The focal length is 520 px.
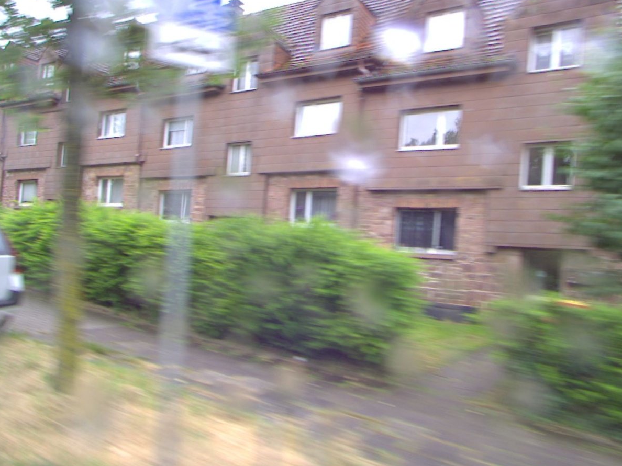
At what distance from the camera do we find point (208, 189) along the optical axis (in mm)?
17953

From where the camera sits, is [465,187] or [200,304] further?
[465,187]

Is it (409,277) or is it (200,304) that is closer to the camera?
(409,277)

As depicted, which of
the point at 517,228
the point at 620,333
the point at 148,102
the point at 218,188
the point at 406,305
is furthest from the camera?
the point at 218,188

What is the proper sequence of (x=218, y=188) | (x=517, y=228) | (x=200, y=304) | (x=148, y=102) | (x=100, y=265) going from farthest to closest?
(x=218, y=188) → (x=517, y=228) → (x=100, y=265) → (x=200, y=304) → (x=148, y=102)

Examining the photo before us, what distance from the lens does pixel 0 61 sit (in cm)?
404

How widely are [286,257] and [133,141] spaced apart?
15791mm

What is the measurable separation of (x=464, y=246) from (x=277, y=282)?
807cm

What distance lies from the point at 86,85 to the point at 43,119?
82 cm

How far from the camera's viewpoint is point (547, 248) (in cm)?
1209

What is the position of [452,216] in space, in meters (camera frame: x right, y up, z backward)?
(3.87, 0.43, -14.13)

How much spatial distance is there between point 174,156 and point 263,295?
44.9 ft

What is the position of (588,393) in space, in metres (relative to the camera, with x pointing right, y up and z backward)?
(2.76, -1.53, -5.04)

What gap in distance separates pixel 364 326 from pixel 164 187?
1493cm

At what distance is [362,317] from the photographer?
6137 mm

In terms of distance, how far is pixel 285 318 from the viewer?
651 cm

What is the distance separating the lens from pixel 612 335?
472 centimetres

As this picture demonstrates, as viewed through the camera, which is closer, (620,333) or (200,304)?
(620,333)

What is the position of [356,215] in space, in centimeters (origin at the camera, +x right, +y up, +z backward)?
(133, 49, -1497)

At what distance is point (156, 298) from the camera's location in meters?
8.10

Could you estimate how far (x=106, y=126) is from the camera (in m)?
21.9

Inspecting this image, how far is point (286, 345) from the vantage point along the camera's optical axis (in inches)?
265

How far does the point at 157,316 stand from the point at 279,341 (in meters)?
2.37
